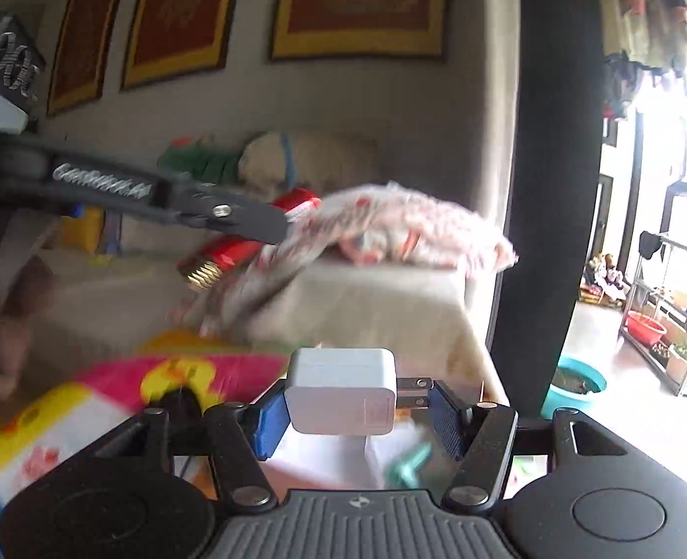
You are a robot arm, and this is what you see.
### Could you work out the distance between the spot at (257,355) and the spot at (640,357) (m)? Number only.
2.31

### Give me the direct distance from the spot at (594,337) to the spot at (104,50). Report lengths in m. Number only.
3.50

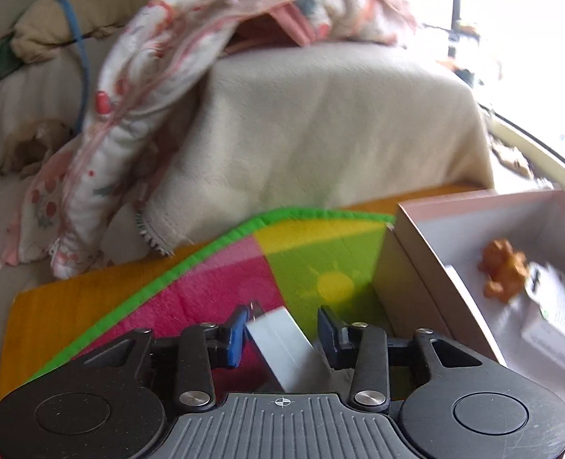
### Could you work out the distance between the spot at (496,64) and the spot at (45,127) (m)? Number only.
2.32

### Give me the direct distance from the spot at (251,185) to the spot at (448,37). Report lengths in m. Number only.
2.49

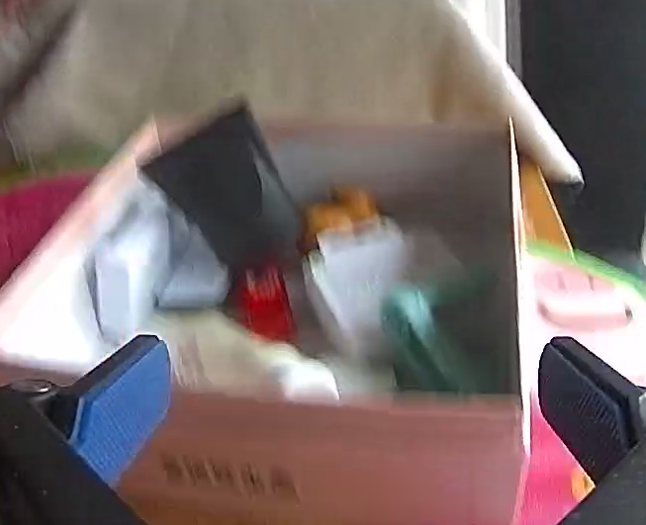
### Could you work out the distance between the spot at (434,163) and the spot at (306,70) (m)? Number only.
0.14

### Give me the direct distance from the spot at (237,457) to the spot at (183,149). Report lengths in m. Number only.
0.16

